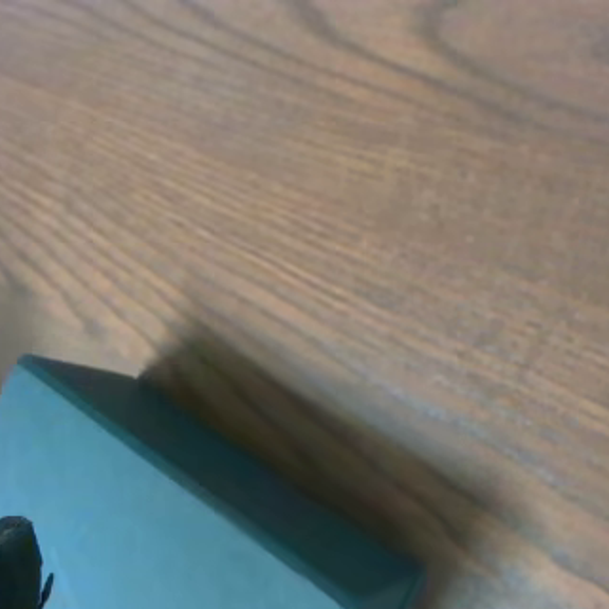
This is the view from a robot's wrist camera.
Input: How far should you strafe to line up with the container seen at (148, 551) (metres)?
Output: 0.071 metres to the left
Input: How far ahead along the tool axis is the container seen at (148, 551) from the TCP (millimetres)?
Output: approximately 111 millimetres
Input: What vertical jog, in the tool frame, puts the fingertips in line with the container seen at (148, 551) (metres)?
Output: 0.104 metres down
